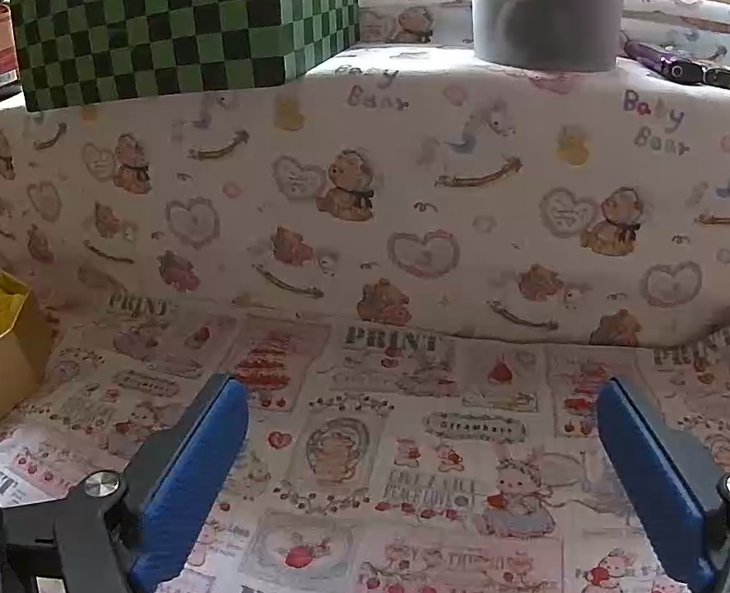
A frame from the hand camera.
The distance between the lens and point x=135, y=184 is 27.3 cm.
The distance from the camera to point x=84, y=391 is 24.7 cm.
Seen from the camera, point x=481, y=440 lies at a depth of 21.0 cm.
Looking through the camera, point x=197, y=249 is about 28.9 cm away.
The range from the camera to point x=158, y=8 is 18.7 cm.
